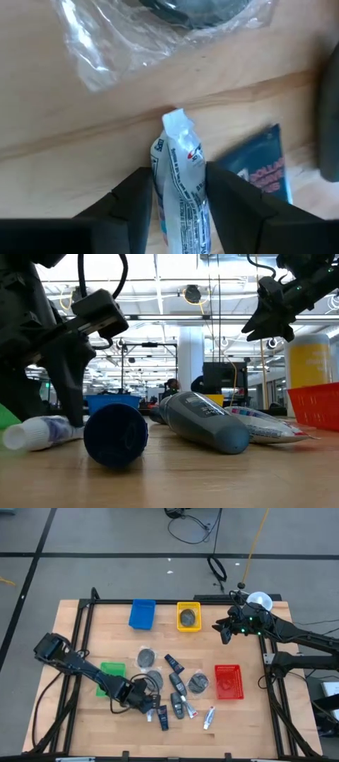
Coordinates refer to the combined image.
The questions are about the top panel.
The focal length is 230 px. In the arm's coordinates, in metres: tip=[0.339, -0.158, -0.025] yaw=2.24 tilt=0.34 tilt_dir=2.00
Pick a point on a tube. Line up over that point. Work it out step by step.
Tube: at (181, 191)
Where the gripper would land: (175, 169)
Error right in the image: about -0.003 m
Error up in the image: about -0.002 m
Image right, in the arm's axes = (cos(yaw), sin(yaw)) = (cos(2.24), sin(2.24)) = (-0.620, 0.784)
Image up, in the arm's axes = (-sin(yaw), cos(yaw)) = (-0.784, -0.620)
Move = error right * image right + error up * image up = -0.003 * (-0.620, 0.784) + (-0.002) * (-0.784, -0.620) = (0.003, -0.001) m
Goal = tip + move = (0.339, -0.158) + (0.003, -0.001) = (0.342, -0.159) m
Distance to move = sqrt(0.003^2 + (-0.001)^2) = 0.003 m
Already lined up (within 0.02 m)? 0.003 < 0.02, so yes
